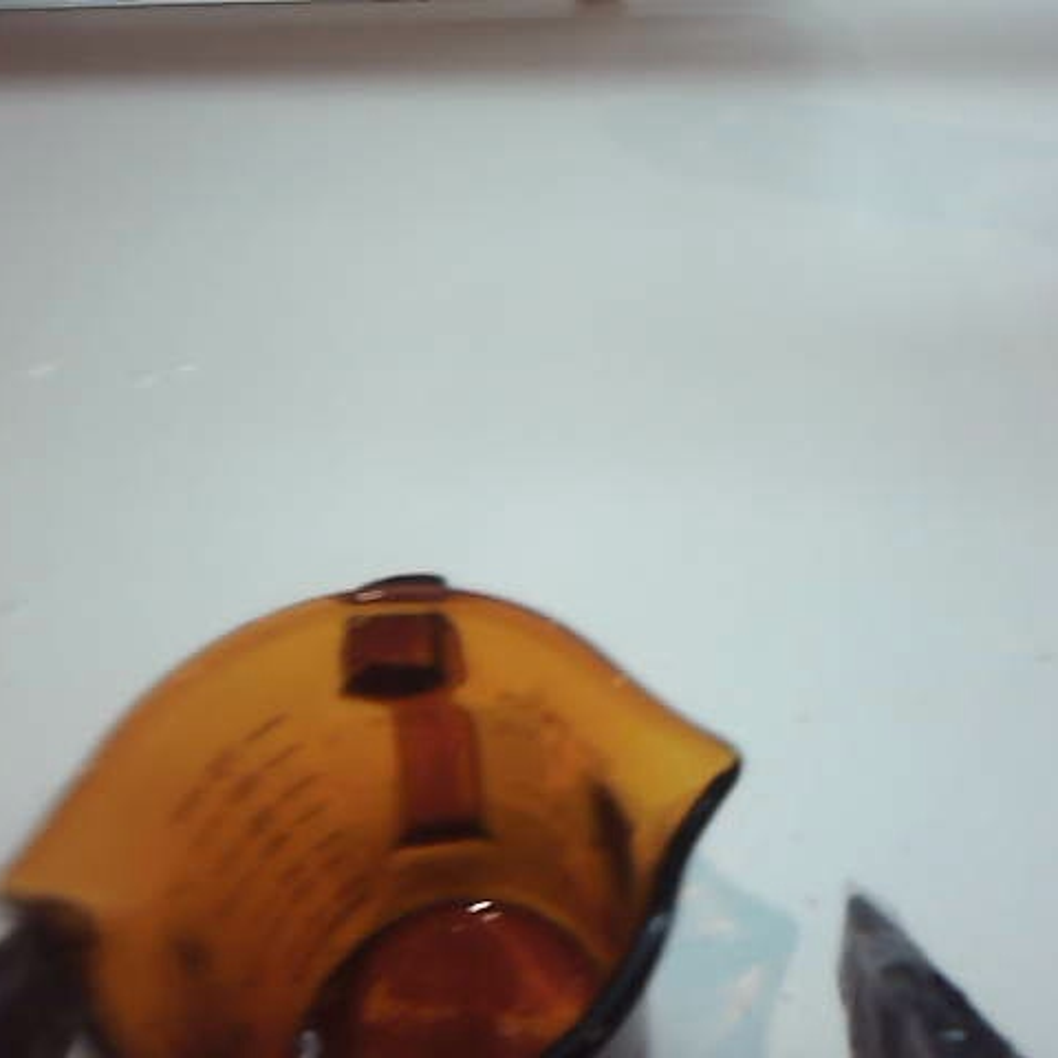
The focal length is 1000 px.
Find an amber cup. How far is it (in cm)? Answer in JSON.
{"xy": [435, 880], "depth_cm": 13.4}
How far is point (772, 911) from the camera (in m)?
0.147
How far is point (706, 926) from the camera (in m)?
0.146
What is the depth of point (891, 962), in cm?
8.6
